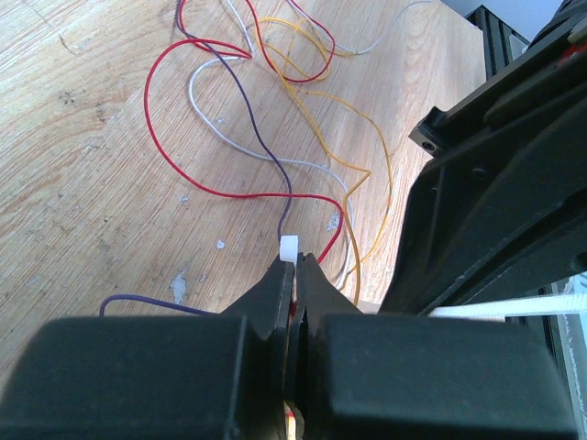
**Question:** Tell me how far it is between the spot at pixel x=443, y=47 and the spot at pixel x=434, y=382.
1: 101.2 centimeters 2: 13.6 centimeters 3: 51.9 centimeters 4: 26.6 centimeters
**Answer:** 3

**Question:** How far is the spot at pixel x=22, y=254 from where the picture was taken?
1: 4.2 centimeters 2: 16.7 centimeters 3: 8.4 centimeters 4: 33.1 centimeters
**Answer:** 2

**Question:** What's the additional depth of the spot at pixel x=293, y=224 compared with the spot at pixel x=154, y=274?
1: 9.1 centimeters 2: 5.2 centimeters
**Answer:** 2

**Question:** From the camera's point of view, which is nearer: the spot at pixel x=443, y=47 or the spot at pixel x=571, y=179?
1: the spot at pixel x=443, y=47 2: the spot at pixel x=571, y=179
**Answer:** 2

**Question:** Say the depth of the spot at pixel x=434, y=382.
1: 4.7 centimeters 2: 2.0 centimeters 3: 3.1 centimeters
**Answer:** 3

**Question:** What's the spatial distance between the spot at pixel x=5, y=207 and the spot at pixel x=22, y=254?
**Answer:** 2.6 centimeters

